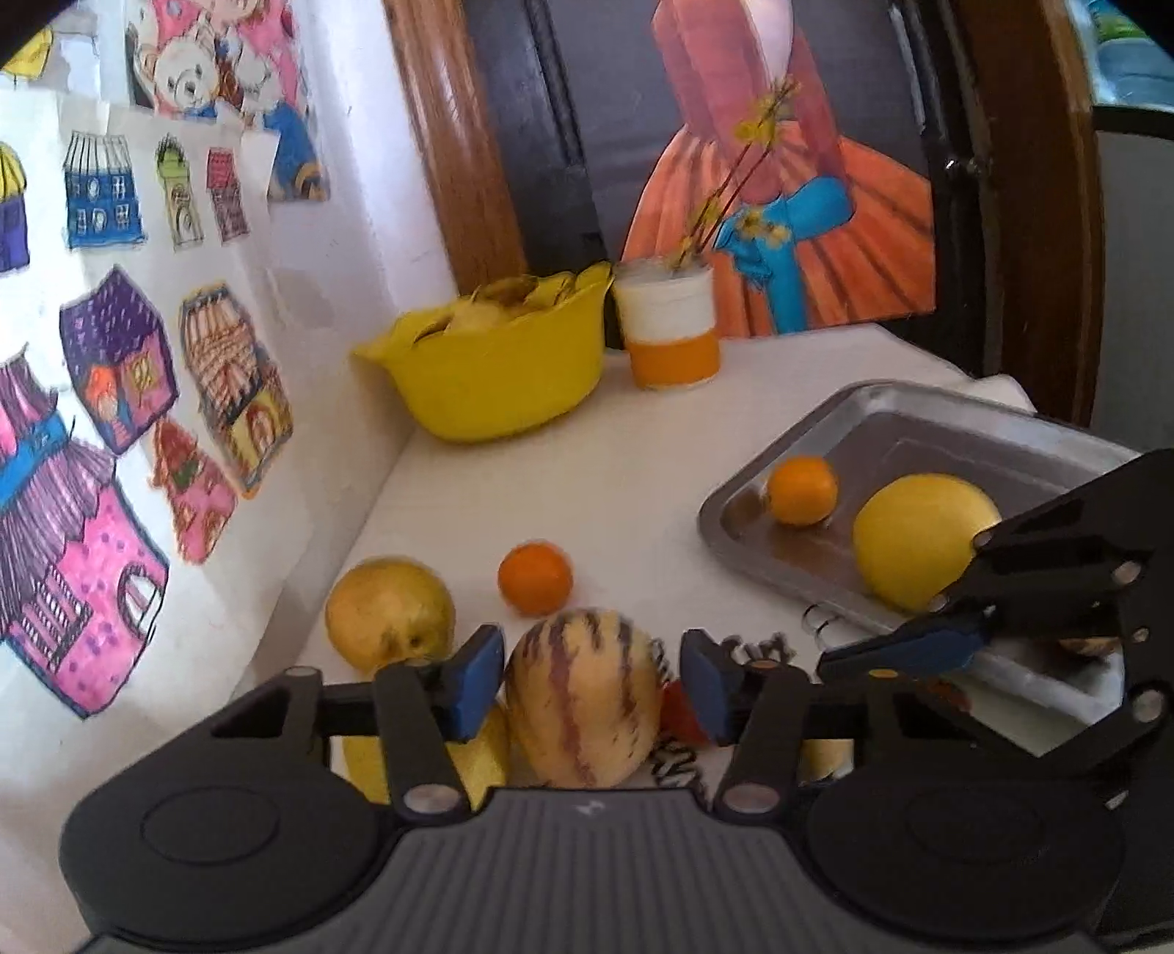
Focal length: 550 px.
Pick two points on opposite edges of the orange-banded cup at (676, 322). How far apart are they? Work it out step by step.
Actual size ≈ 7.6 cm
Edge pixels: (622, 328), (715, 318)
Size in pixels = √((715 − 622)² + (328 − 318)²) = 94 px
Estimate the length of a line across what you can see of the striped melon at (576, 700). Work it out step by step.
Actual size ≈ 4.3 cm
Edge pixels: (507, 706), (659, 693)
Size in pixels = √((659 − 507)² + (706 − 693)²) = 153 px
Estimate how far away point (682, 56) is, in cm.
56.1
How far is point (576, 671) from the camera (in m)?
0.139
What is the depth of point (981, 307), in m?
0.798
